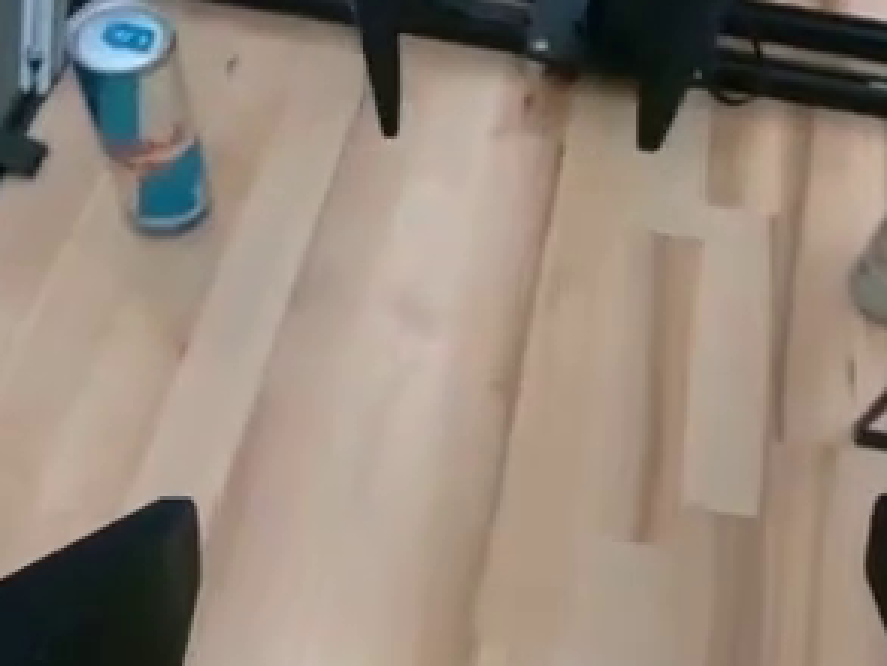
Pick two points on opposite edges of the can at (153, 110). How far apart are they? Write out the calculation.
True size ~ 4.8 cm
Edge pixels: (98, 129), (187, 99)
Apparent size = sqrt((187 - 98)**2 + (129 - 99)**2) = 94 px
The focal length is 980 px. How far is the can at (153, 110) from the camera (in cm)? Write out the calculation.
Distance from the camera = focal length * true size / apparent size = 980 * 4.8 / 94 = 50.0 cm
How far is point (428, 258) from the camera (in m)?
0.586
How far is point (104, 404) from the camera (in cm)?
52.9
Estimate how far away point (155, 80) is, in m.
0.489
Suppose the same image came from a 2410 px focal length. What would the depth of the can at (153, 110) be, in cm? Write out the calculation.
Distance from the camera = focal length * true size / apparent size = 2410 * 4.8 / 94 = 123.1 cm
